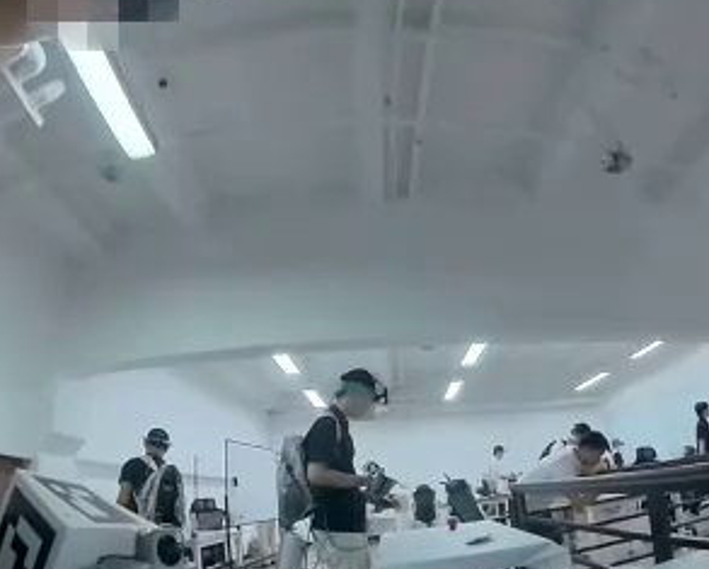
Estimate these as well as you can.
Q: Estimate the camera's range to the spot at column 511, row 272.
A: ~2956 mm
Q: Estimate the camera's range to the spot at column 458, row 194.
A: ~3343 mm
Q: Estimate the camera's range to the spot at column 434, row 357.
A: ~4903 mm
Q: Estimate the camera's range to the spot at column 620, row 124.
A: ~2646 mm
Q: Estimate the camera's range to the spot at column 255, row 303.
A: ~2981 mm
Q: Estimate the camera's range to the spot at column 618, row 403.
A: ~4130 mm
